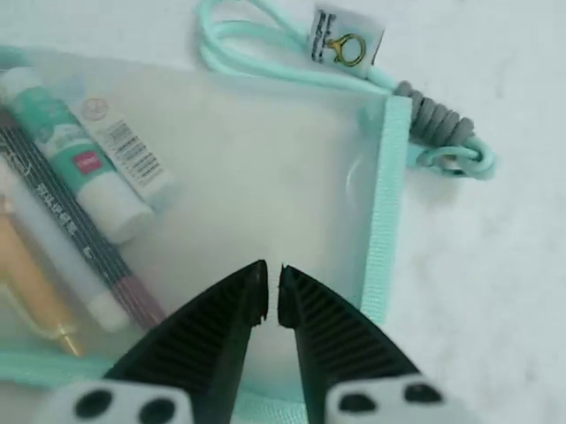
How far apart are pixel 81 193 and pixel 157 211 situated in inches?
1.11

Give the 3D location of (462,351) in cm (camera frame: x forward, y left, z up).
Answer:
(15.2, -6.5, -5.3)

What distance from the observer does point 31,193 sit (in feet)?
0.507

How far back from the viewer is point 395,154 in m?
0.153

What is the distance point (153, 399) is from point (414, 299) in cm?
11.0

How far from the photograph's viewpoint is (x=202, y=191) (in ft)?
0.541

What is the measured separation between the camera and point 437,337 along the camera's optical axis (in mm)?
153

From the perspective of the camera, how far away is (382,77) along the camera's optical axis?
0.168m

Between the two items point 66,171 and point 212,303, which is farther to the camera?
point 66,171

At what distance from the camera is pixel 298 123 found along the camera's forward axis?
171 mm

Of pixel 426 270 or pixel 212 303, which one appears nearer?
pixel 212 303

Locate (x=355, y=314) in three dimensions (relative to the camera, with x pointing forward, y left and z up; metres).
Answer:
(0.107, -0.017, -0.027)

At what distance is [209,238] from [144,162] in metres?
0.040

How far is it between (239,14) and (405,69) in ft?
0.257

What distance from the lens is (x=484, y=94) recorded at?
0.566 feet

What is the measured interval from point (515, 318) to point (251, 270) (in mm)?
105

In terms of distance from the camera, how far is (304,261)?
0.159 metres

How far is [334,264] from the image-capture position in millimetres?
159

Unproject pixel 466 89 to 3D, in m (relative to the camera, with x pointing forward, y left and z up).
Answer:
(0.173, -0.075, 0.053)

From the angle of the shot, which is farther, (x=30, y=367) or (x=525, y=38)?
(x=525, y=38)

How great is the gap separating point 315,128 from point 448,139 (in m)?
0.054
